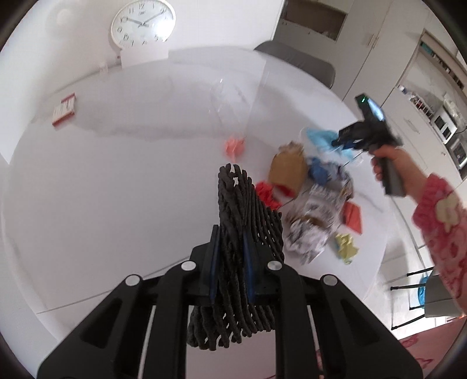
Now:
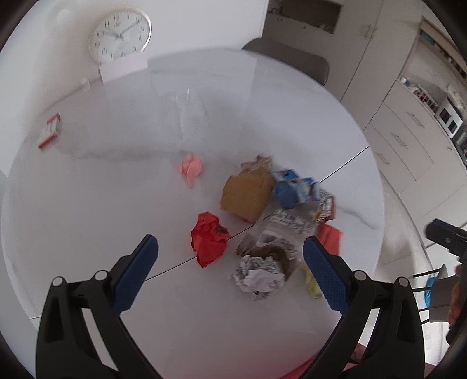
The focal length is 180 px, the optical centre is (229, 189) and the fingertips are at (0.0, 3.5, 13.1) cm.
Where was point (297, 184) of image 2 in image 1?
[327, 166]
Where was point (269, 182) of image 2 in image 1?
[304, 163]
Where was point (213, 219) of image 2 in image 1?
[269, 188]
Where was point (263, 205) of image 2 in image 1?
[301, 182]
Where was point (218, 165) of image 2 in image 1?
[257, 147]
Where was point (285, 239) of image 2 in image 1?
[325, 207]
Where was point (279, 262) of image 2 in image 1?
[321, 229]
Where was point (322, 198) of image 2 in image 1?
[346, 178]
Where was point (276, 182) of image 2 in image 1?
[307, 165]
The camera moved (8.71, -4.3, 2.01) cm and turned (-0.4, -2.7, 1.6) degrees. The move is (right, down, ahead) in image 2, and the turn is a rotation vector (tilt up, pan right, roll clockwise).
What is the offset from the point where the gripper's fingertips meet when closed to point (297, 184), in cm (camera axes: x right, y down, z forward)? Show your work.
Match in image 1: (327, 166)
Lens distortion: too large to triangulate
Estimated depth ≈ 24.9 cm
Right of the camera ≈ 9.9 cm
Down from the camera ≈ -0.7 cm
From the fingertips = (right, down, depth) − fingertips = (9.9, -0.7, 24.9) − (0.0, 3.5, 13.1) = (9.9, -4.2, 11.8) cm
Is that point where the fingertips would close? no
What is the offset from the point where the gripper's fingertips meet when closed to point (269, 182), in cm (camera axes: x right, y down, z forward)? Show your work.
Match in image 1: (304, 163)
Lens distortion: too large to triangulate
Estimated depth ≈ 26.6 cm
Right of the camera = (x − centre x) × depth ÷ focal length = (269 − 229) × 26.6 ÷ 180 = 5.9 cm
Down from the camera = (y − centre y) × depth ÷ focal length = (182 − 189) × 26.6 ÷ 180 = -1.0 cm
From the fingertips = (right, down, depth) − fingertips = (5.9, -1.0, 26.6) − (0.0, 3.5, 13.1) = (5.9, -4.5, 13.5) cm
Is that point where the fingertips would close? no
